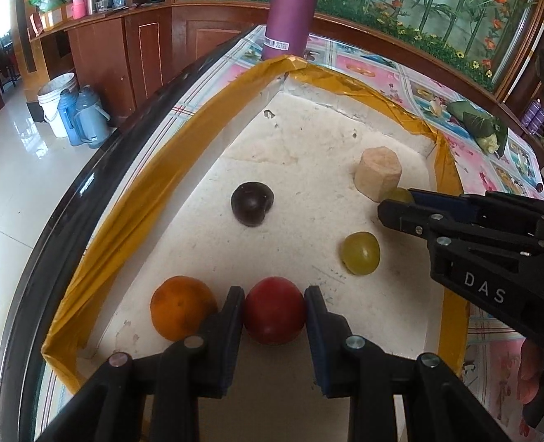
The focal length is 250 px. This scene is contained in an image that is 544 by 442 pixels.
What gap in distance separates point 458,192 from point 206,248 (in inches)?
7.45

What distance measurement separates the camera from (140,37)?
870 mm

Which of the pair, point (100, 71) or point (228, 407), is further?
point (100, 71)

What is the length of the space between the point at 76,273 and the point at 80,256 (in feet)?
0.191

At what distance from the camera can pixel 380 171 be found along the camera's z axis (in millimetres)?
163

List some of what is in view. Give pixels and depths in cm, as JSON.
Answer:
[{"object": "red fruit", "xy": [275, 309], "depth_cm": 10.2}]

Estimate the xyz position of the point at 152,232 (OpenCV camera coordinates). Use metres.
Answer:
(-0.066, 0.006, 0.131)

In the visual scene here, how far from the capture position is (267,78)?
0.662ft

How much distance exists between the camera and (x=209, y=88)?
238 mm

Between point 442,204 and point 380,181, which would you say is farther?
point 380,181

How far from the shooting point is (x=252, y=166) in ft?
0.603

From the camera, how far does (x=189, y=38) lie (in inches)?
38.52

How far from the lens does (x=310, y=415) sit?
3.93 inches

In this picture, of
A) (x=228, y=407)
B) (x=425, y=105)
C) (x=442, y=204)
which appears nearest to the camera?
(x=228, y=407)

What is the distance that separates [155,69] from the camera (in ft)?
3.490

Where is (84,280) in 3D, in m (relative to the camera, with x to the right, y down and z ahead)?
(-0.080, 0.025, 0.084)

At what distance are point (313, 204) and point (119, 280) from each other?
0.131m

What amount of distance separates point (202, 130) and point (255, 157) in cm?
5.2
